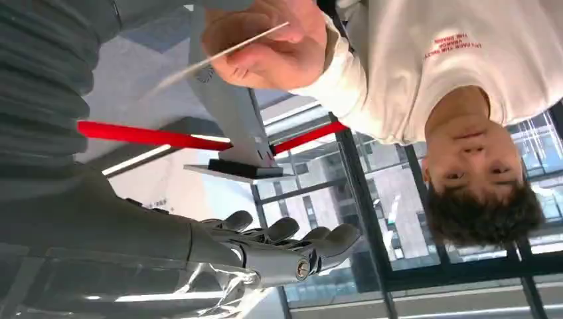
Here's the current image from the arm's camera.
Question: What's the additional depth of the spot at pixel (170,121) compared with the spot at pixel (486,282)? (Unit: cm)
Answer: 71 cm.

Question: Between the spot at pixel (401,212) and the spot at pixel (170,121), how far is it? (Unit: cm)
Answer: 256 cm.

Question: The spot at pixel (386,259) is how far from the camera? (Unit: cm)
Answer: 275 cm.

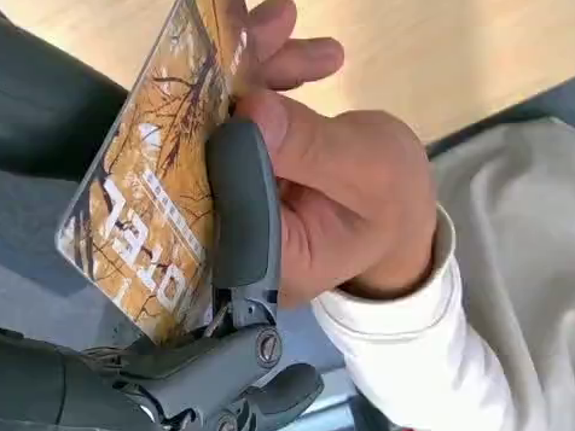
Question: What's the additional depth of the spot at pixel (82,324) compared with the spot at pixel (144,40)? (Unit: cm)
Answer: 180 cm.

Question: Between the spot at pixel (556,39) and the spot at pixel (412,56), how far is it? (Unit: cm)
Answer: 15 cm.

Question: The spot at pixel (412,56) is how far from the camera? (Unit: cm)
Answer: 50 cm.

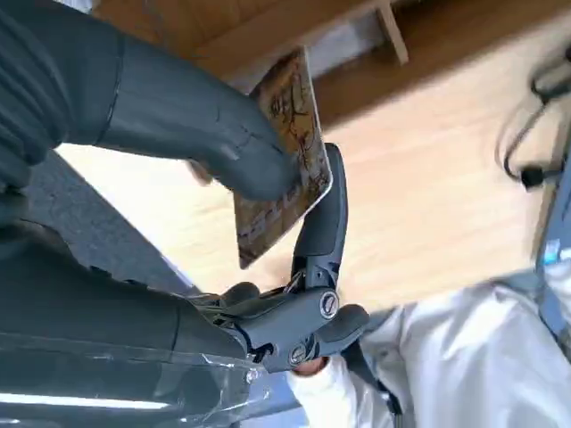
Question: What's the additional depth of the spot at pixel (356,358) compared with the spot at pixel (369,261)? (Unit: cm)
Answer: 43 cm.

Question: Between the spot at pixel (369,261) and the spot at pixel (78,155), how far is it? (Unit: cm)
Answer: 35 cm.

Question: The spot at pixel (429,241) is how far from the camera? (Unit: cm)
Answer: 49 cm.

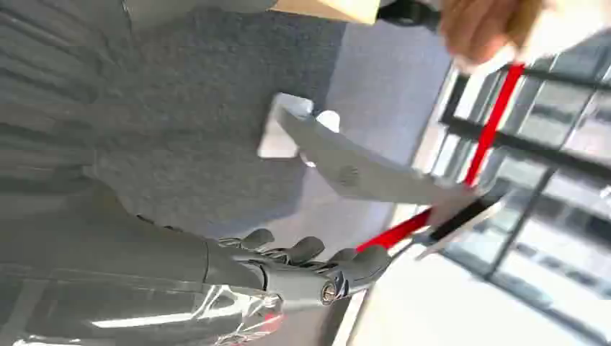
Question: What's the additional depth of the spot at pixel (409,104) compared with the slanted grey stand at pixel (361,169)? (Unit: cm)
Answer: 148 cm.

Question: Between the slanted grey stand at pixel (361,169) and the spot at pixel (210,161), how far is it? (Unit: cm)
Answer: 68 cm.

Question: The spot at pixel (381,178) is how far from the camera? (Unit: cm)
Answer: 119 cm.

